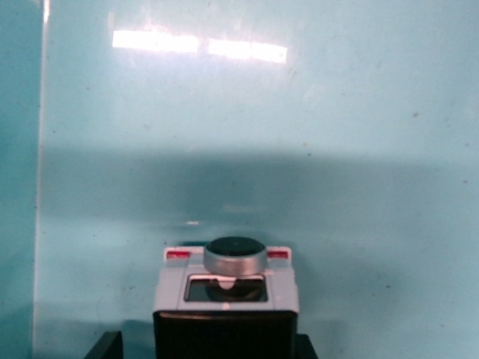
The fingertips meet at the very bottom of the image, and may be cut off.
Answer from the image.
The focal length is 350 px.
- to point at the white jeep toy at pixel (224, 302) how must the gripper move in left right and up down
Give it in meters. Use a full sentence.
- Lining the jaws up with the white jeep toy at pixel (224, 302) requires a translation of 0.008 m to the right and 0.040 m up.
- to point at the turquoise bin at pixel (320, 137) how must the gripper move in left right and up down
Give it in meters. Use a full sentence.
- Lining the jaws up with the turquoise bin at pixel (320, 137) requires a translation of 0.046 m to the right and 0.095 m up.
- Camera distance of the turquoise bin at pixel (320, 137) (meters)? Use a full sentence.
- Looking through the camera, the turquoise bin at pixel (320, 137) is about 0.141 m away.
